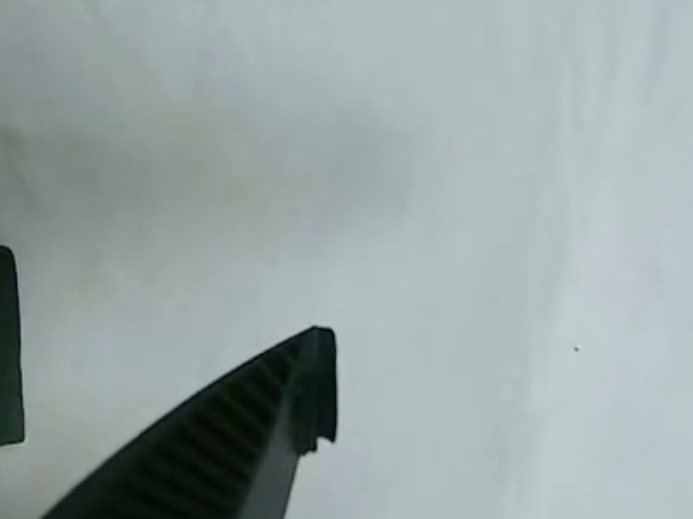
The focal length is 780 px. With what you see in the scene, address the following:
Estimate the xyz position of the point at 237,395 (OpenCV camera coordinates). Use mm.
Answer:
(-16, 19, 112)

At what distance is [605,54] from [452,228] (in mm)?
59

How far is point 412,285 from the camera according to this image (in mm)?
194

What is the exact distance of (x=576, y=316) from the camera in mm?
198

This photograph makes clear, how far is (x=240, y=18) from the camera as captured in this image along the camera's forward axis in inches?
7.33

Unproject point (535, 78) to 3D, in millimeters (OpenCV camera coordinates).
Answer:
(47, -46, 193)

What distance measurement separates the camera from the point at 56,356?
0.618 ft

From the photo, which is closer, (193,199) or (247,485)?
(247,485)

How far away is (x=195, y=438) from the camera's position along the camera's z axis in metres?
0.103

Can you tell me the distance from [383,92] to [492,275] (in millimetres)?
53

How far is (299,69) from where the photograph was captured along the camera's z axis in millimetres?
188

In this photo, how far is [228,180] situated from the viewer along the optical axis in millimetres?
189

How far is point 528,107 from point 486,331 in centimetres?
5.8

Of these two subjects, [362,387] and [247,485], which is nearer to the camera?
[247,485]

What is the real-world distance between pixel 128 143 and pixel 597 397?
133 millimetres

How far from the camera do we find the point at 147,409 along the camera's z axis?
0.191m

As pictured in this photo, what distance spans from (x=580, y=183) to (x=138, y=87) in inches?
4.38

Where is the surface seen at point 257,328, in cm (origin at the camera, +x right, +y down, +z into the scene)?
(-2.2, 1.7, 19.2)

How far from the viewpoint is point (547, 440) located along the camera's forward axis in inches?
7.86
